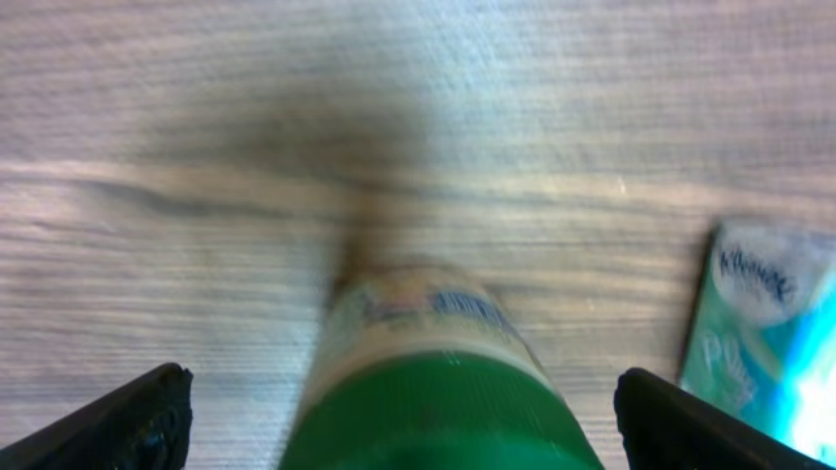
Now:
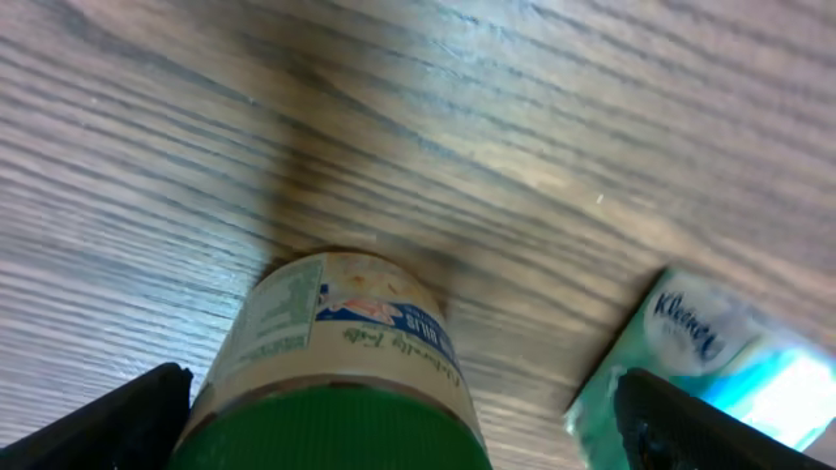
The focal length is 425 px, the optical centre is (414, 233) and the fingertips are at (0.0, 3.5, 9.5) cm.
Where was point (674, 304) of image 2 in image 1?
[737, 260]
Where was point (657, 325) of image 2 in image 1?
[729, 285]
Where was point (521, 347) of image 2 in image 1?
[605, 348]
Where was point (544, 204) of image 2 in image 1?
[571, 210]
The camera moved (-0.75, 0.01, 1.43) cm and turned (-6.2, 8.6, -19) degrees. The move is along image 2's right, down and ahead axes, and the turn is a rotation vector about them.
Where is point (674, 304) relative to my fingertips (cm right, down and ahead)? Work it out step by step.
Match in image 1: (737, 260)
Lens distortion: small
With the camera's turn undone = (737, 260) rotated by (6.2, -8.6, 19) degrees = (628, 298)
Shift in x = 628 − 674 = -46 px
Pixels from centre = 628 − 414 = 214 px
Depth = (focal length × move right − pixels from centre × move ahead) / shift = (425 × (-0.75) − 214 × 1.43) / (-46) = (-318.75 − 306.02) / (-46) = -624.77 / (-46) = 13.6 cm
Right of the camera = (x − centre x) × depth / focal length = (674 − 414) × 13.6 / 425 = 8.3 cm
Down from the camera = (y − centre y) × depth / focal length = (304 − 233) × 13.6 / 425 = 2.3 cm
Offset = (right, down, depth) − fingertips = (8.3, 2.3, 13.6) − (0.0, 3.5, 9.5) = (8.3, -1.2, 4.1) cm
Would closing now pinch that exact spot? no
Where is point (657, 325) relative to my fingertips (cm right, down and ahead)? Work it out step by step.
Match in image 1: (729, 285)
Lens distortion: small
With the camera's turn undone = (729, 285) rotated by (6.2, -8.6, 19) degrees = (614, 316)
Shift in x = 614 − 657 = -43 px
Pixels from centre = 614 − 414 = 200 px
Depth = (focal length × move right − pixels from centre × move ahead) / shift = (425 × (-0.75) − 200 × 1.43) / (-43) = (-318.75 − 286) / (-43) = -604.75 / (-43) = 14.1 cm
Right of the camera = (x − centre x) × depth / focal length = (657 − 414) × 14.1 / 425 = 8.1 cm
Down from the camera = (y − centre y) × depth / focal length = (325 − 233) × 14.1 / 425 = 3.1 cm
Offset = (right, down, depth) − fingertips = (8.1, 3.1, 14.1) − (0.0, 3.5, 9.5) = (8.1, -0.4, 4.6) cm
Would closing now pinch that exact spot? no
